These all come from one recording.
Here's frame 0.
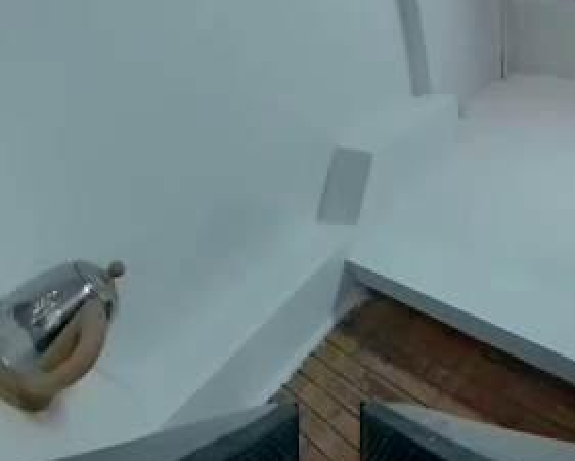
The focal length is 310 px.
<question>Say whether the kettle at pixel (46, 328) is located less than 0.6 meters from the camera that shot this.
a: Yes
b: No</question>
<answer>a: Yes</answer>
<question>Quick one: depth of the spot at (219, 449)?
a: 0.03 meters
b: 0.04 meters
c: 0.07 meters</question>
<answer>c: 0.07 meters</answer>
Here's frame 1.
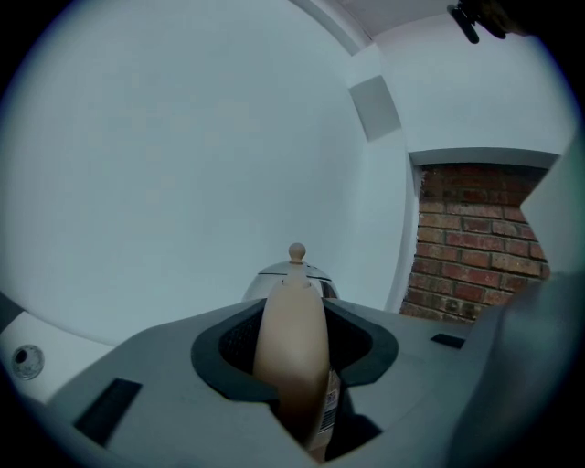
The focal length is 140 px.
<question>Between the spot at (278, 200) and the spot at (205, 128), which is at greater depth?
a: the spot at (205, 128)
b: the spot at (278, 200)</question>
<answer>b: the spot at (278, 200)</answer>
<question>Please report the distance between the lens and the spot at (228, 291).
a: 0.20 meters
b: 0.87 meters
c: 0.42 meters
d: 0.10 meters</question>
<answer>a: 0.20 meters</answer>
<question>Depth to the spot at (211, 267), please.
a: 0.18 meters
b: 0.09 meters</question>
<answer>a: 0.18 meters</answer>
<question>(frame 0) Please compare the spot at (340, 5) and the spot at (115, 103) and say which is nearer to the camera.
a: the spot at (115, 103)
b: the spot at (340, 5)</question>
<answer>a: the spot at (115, 103)</answer>
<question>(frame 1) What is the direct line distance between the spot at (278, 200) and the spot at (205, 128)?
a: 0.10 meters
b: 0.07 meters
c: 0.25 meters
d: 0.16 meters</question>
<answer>d: 0.16 meters</answer>
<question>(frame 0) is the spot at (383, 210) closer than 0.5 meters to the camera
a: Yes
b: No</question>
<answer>b: No</answer>
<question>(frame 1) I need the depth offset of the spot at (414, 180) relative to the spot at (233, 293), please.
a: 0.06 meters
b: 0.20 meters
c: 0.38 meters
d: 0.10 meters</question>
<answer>b: 0.20 meters</answer>
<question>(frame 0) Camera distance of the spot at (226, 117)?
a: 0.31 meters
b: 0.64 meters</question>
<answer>b: 0.64 meters</answer>
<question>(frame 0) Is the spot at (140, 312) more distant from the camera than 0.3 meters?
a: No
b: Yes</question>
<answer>b: Yes</answer>
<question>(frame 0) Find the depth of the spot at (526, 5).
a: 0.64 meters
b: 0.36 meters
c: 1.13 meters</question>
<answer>c: 1.13 meters</answer>
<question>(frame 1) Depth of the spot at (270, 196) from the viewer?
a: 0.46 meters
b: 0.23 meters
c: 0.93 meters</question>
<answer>b: 0.23 meters</answer>
